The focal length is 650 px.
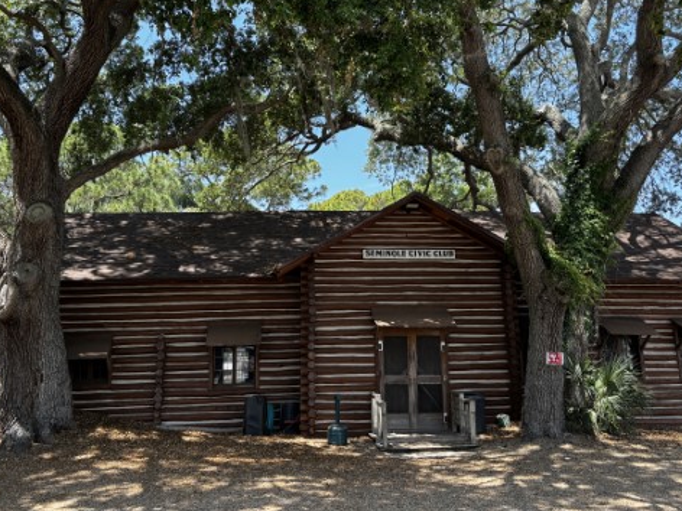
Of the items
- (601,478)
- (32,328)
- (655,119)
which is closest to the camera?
(601,478)

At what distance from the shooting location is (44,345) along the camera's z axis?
11876mm

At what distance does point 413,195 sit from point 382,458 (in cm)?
577

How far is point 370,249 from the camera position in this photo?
1471cm

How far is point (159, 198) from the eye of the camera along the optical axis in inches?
1509

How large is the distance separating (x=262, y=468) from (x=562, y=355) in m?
6.29

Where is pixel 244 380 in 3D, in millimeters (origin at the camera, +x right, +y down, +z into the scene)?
(-2239, 2905, 15214)

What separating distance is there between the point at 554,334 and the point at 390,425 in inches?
155

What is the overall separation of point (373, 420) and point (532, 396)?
127 inches

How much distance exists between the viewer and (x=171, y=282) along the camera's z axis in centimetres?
1510

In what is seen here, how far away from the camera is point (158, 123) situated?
15836mm

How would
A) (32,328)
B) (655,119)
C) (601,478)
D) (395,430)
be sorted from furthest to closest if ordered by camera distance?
(655,119) → (395,430) → (32,328) → (601,478)

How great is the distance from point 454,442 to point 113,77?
11.7 metres

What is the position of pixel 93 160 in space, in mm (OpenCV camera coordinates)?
(-7305, -2792, 19002)

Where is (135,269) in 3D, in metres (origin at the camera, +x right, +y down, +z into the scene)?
(-4.75, 0.31, 14.96)

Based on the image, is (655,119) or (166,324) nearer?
(166,324)

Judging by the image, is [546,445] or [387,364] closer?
[546,445]

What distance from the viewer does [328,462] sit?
1120 centimetres

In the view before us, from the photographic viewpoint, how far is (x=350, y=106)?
1704 centimetres

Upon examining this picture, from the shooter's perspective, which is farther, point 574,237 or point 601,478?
point 574,237

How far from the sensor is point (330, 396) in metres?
14.1

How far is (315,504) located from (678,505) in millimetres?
4523

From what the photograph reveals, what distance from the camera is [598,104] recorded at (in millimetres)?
14656
